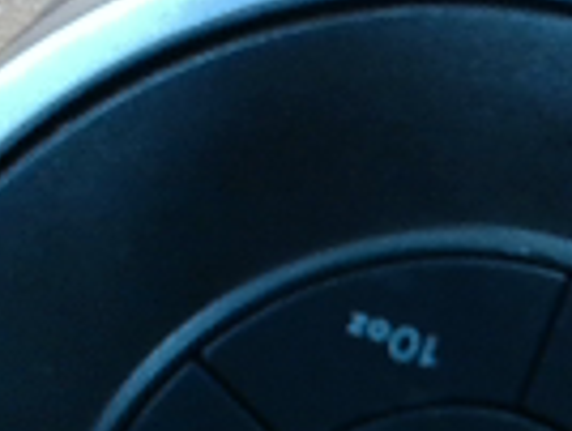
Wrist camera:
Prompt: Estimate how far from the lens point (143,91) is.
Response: Approx. 11 centimetres.

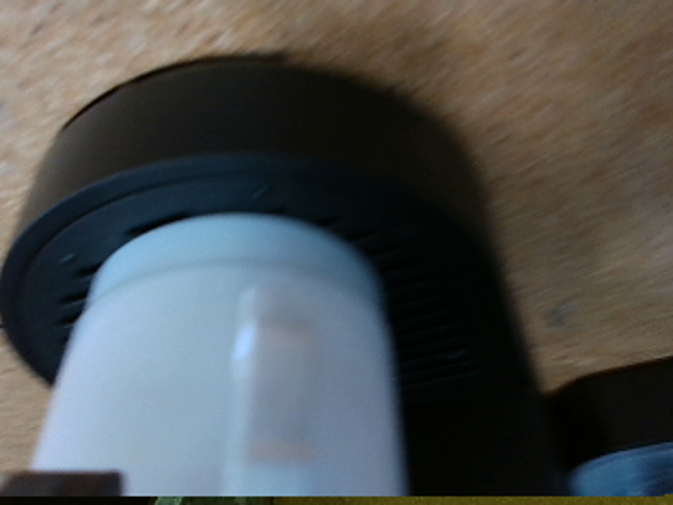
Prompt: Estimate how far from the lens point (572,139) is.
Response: Approx. 15 centimetres.

